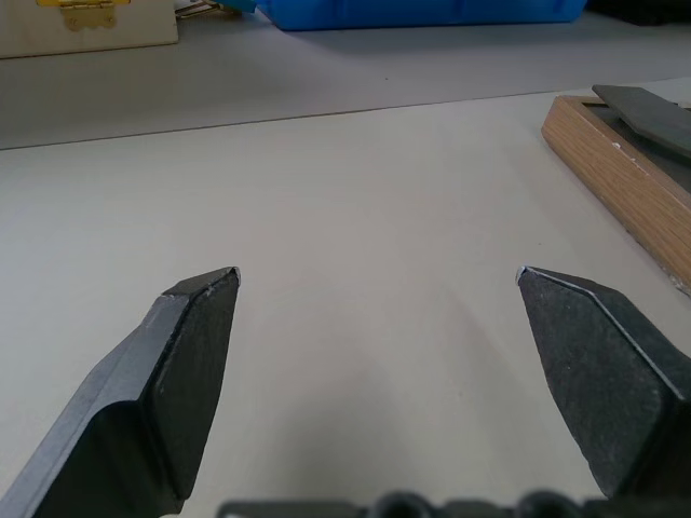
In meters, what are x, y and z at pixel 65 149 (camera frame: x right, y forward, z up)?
(-0.135, 0.203, 0.054)

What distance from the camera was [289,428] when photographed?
0.380 feet

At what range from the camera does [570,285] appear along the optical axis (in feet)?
0.28

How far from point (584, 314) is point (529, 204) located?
0.14 m

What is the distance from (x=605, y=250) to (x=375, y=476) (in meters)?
0.14

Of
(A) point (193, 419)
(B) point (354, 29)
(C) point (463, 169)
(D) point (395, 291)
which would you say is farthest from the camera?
(B) point (354, 29)

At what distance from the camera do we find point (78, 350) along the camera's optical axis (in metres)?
0.13

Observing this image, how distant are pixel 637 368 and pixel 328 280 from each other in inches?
4.18

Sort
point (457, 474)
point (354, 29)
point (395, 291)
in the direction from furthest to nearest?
point (354, 29) → point (395, 291) → point (457, 474)

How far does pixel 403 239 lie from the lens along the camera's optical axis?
0.578 ft

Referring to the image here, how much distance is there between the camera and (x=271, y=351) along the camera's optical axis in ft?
0.44

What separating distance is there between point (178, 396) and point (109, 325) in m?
0.08

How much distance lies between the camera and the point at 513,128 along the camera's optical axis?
0.26 meters

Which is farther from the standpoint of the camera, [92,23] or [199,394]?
[92,23]

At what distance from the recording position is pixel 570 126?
8.80 inches

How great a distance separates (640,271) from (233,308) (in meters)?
0.17

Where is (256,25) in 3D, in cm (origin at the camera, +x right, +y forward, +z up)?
(-7.4, 34.8, 19.5)

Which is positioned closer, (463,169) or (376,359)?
(376,359)

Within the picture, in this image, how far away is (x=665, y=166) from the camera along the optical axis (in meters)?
0.19

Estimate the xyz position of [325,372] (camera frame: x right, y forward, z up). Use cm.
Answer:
(-0.6, 13.1, -3.4)

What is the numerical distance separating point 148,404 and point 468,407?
9.5cm

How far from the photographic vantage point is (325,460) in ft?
0.37

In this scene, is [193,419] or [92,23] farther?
[92,23]
